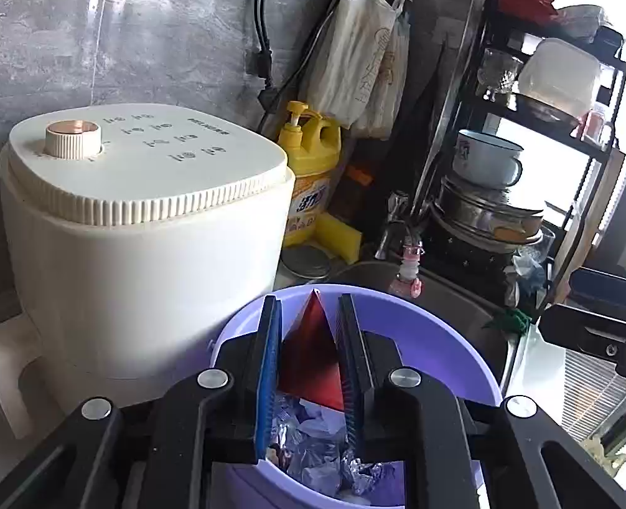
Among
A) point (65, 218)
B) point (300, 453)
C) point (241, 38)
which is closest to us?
point (65, 218)

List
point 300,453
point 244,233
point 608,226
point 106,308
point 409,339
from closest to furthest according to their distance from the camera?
point 106,308 → point 244,233 → point 300,453 → point 409,339 → point 608,226

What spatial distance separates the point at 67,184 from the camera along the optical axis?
0.161 meters

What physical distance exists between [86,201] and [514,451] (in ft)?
0.610

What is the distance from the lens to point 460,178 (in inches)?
27.34

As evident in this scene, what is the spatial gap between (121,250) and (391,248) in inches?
22.23

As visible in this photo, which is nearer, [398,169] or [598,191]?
[598,191]

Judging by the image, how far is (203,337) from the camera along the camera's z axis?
0.783 feet

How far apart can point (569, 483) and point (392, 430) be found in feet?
0.132

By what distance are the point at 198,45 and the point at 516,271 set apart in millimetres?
658

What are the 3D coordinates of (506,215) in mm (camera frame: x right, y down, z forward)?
(342, -62, 616)

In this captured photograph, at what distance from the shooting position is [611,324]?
0.128 metres

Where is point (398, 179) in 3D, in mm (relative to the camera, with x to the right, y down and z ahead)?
(169, -145, 732)

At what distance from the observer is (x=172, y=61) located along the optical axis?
0.372 m

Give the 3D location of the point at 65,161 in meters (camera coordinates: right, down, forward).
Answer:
(-0.142, -0.049, 0.181)

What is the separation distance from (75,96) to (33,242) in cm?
21.1

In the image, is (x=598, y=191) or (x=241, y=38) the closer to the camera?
(x=241, y=38)

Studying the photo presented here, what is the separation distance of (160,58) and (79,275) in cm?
29.7

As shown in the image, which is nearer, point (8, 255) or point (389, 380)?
point (389, 380)

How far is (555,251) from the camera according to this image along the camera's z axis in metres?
0.722

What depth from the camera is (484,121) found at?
2.592ft

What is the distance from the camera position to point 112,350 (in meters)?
0.200

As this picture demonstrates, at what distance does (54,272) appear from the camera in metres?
0.174
